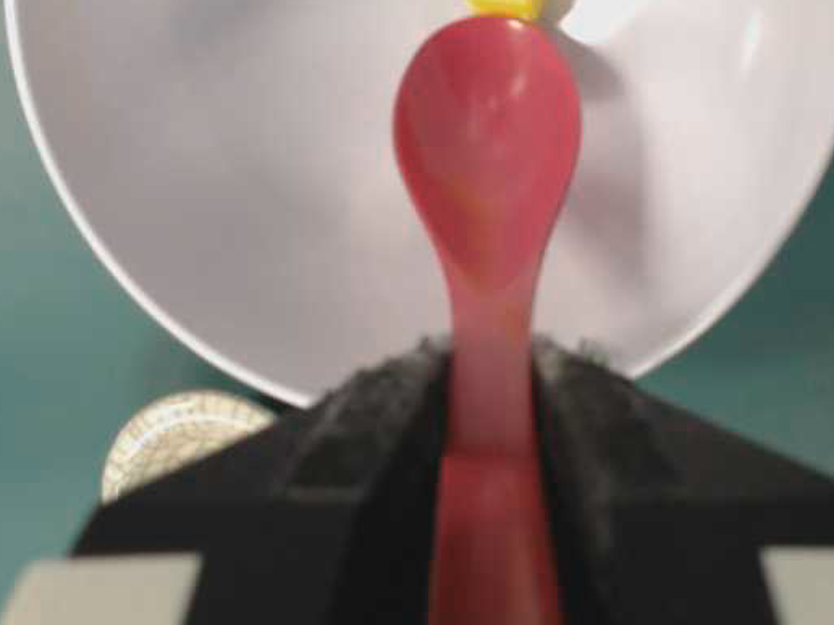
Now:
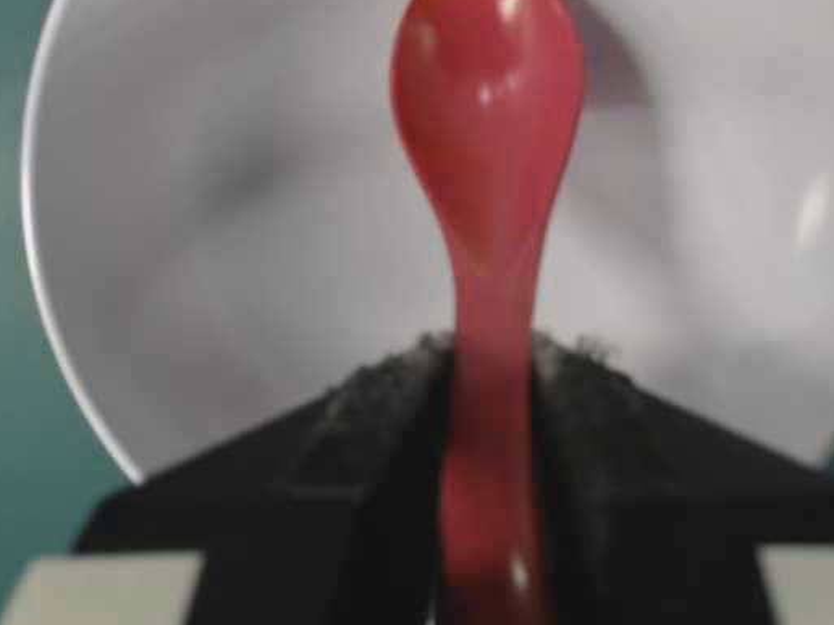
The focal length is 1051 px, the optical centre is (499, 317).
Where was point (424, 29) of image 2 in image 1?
moved
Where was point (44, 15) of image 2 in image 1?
out of view
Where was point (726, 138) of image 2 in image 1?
out of view
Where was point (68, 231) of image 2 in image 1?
[63, 62]
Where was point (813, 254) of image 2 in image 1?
[772, 62]
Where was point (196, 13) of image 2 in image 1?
out of view
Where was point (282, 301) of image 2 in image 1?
[272, 123]
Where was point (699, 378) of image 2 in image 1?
[666, 186]
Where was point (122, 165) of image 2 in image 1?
out of view
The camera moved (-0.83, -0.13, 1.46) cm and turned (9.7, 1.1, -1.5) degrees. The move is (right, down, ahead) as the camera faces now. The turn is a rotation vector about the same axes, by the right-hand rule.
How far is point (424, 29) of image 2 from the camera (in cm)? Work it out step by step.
In image 1: it moved, so can't triangulate
Depth by eye ≈ 17.8 cm
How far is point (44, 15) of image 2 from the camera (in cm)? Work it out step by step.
In image 1: out of view, so can't triangulate
Depth by eye ≈ 25.7 cm
